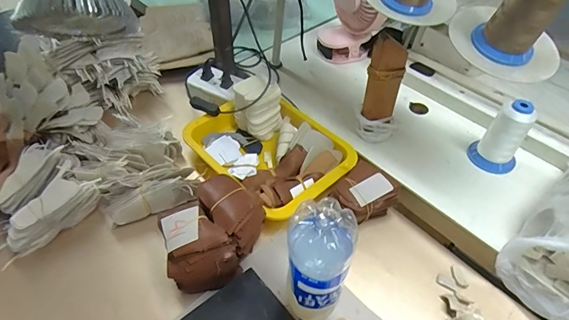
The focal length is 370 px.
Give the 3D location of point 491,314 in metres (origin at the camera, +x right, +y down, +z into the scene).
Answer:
(0.259, 0.194, 0.482)

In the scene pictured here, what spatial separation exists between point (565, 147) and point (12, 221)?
823 mm

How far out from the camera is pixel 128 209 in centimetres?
53.1

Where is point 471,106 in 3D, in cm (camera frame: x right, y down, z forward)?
(33.2, -9.6, 67.4)

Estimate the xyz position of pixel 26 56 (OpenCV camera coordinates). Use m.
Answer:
(-0.370, -0.148, 0.519)

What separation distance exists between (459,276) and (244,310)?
0.948 feet

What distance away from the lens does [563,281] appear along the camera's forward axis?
0.472 meters

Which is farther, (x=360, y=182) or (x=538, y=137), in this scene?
(x=538, y=137)

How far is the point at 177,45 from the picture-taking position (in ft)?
2.614

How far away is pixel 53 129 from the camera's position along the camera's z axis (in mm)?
575

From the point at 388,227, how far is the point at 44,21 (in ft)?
1.596

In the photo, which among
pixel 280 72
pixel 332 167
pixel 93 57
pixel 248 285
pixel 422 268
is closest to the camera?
pixel 248 285

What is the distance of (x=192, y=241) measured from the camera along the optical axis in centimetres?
43.9

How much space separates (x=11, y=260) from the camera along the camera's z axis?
50.3 centimetres

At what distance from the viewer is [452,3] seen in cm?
48.7

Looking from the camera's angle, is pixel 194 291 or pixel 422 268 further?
pixel 422 268

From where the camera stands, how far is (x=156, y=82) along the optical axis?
2.455ft

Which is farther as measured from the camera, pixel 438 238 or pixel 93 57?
pixel 93 57

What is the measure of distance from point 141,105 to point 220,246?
447 millimetres

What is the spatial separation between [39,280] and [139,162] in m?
0.211

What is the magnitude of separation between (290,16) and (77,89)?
48.1 centimetres

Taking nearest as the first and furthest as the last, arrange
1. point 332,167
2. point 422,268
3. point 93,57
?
point 422,268 → point 332,167 → point 93,57

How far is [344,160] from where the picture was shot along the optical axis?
593 millimetres
